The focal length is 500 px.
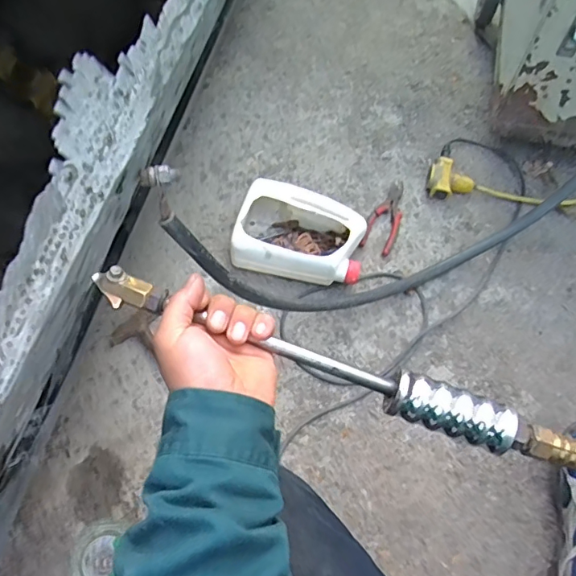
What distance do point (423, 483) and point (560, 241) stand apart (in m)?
0.55

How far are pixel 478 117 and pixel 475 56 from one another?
199 millimetres

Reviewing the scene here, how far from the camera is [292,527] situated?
1.749 ft

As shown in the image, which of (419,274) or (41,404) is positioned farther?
(419,274)

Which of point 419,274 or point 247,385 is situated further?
point 419,274

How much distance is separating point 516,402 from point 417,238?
343 millimetres

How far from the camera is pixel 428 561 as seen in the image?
725 millimetres

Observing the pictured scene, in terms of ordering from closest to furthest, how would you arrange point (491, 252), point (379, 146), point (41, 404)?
point (41, 404) < point (491, 252) < point (379, 146)

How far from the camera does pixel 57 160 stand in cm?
40.4

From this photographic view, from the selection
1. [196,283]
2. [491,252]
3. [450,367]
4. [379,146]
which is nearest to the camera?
[196,283]

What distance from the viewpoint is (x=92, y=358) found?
85.8 cm

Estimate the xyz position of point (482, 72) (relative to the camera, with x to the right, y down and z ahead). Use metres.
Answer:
(0.454, -0.502, 1.170)

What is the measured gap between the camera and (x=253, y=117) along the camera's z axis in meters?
1.11

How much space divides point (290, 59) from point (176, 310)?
39.43 inches

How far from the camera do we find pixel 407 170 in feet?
3.44

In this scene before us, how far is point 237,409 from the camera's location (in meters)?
0.35

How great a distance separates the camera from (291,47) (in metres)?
1.22

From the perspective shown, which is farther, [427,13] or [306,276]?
[427,13]

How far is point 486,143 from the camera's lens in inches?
42.76

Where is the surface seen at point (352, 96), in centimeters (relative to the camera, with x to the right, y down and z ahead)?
(14.8, -43.8, 114.4)

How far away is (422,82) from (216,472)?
1106mm

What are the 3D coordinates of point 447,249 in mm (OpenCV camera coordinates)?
(306, -73, 961)

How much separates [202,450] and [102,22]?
2.539 ft
